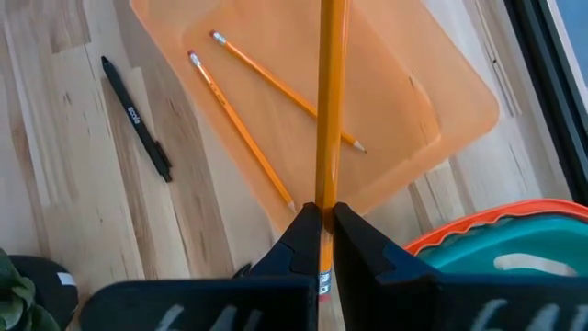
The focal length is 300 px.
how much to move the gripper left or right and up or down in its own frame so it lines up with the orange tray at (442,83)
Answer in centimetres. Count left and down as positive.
[-12.0, -3.1]
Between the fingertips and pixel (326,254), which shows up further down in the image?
pixel (326,254)
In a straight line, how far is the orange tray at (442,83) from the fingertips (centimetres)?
22.4
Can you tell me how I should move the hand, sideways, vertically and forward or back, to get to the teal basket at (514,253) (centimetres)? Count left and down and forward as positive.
[-18.2, 11.1, 12.5]
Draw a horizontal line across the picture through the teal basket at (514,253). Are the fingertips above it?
yes
